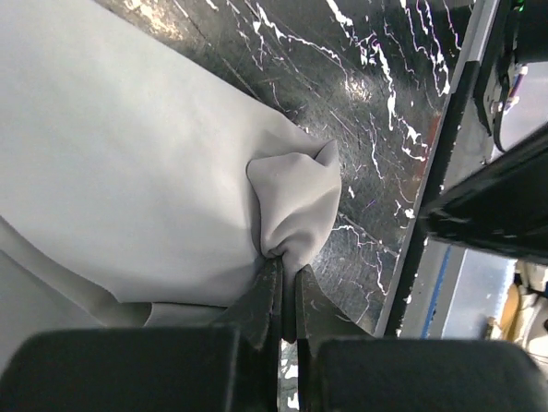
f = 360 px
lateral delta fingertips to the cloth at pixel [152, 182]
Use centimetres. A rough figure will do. 4 centimetres left
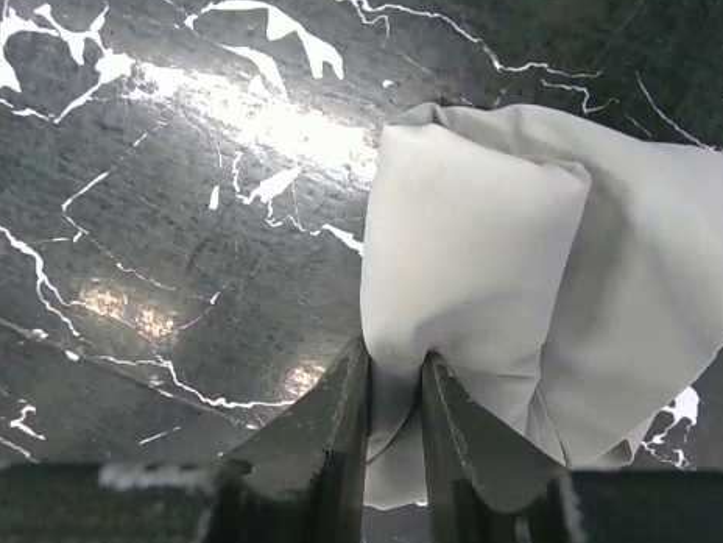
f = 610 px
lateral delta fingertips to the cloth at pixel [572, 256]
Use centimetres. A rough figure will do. 4 centimetres right
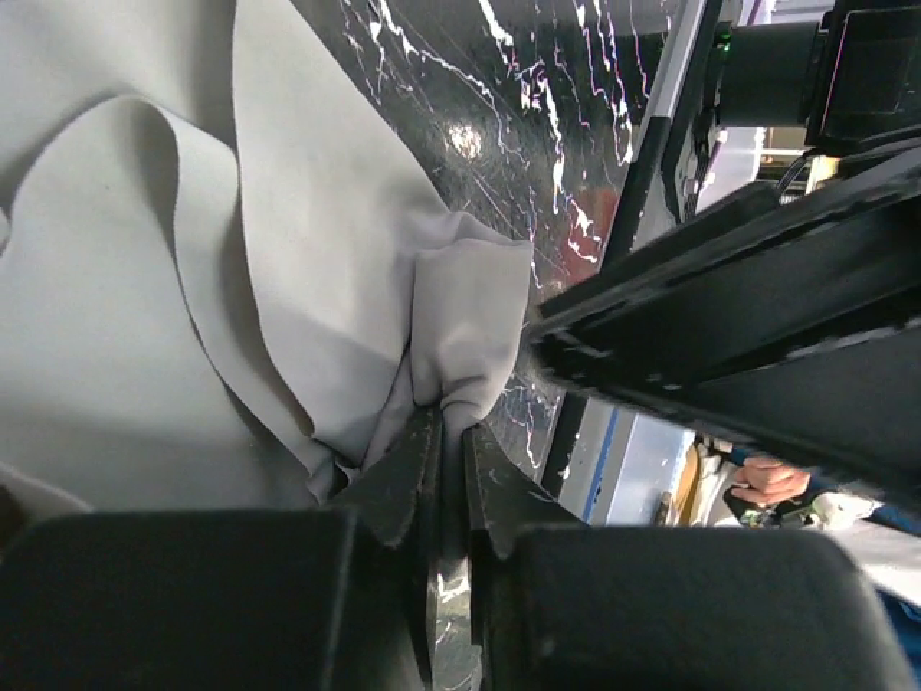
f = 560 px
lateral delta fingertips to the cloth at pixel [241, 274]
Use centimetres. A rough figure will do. 4 centimetres left
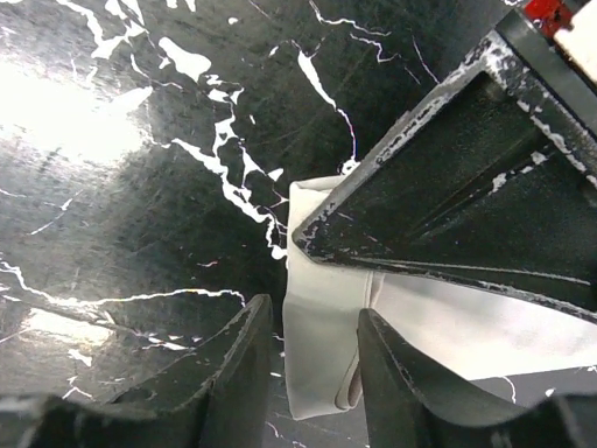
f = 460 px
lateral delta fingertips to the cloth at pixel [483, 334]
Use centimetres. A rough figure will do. 7 centimetres right
